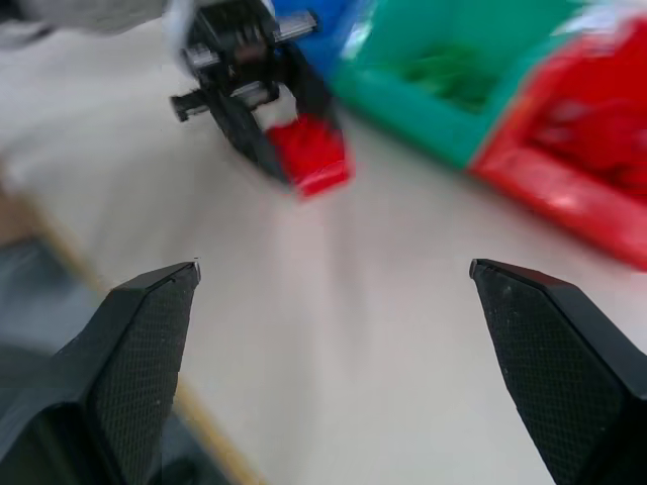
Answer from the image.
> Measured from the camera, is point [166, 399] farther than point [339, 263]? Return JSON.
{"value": false}
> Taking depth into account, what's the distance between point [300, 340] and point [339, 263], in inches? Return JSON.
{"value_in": 2.1}
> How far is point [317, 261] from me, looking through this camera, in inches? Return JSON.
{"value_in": 9.6}
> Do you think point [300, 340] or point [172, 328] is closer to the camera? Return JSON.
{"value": "point [172, 328]"}
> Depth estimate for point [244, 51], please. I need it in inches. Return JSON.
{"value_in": 8.3}
